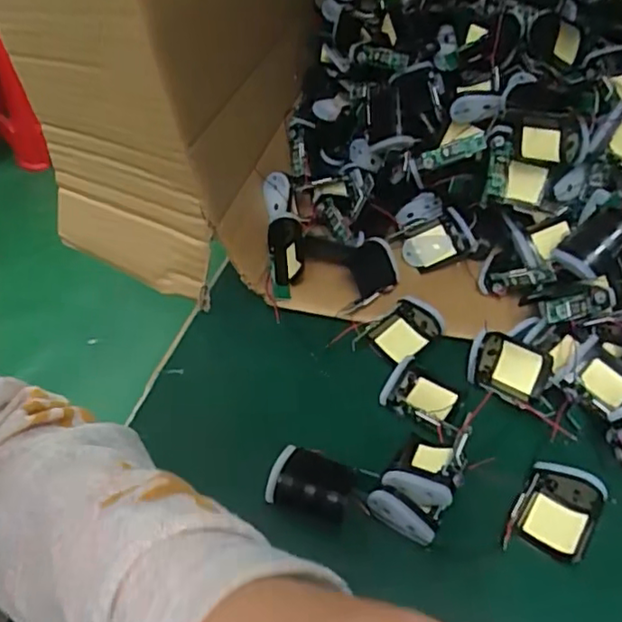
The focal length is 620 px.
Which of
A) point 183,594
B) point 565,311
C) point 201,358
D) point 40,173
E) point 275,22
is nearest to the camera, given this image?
point 183,594

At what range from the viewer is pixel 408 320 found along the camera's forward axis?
41.1 centimetres

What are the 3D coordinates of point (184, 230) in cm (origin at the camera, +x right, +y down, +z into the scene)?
(-8.6, -5.4, 41.3)

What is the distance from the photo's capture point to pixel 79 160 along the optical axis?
0.471 metres

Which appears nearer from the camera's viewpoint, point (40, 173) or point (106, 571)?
point (106, 571)

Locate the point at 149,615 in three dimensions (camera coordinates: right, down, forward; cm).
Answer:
(-4.6, 8.7, 17.4)

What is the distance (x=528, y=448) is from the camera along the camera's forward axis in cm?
34.7

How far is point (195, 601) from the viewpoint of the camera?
0.170 metres

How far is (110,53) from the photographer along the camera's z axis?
1.168 feet

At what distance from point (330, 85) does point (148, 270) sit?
23.6 centimetres

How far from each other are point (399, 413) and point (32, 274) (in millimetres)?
1605

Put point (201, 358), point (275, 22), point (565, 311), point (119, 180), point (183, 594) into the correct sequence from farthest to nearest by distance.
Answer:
point (275, 22), point (119, 180), point (201, 358), point (565, 311), point (183, 594)

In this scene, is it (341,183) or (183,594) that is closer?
(183,594)

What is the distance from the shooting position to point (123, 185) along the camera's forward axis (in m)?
0.446

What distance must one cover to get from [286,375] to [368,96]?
253 mm

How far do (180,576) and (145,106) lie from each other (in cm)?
28.1

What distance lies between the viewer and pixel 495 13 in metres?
0.490

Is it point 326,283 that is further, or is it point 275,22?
point 275,22

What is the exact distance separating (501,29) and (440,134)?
0.091 m

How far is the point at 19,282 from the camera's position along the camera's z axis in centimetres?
170.7

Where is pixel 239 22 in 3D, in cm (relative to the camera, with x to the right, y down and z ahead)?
(-7.5, -30.2, 64.1)

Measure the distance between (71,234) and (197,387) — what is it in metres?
0.209

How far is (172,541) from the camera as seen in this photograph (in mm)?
193
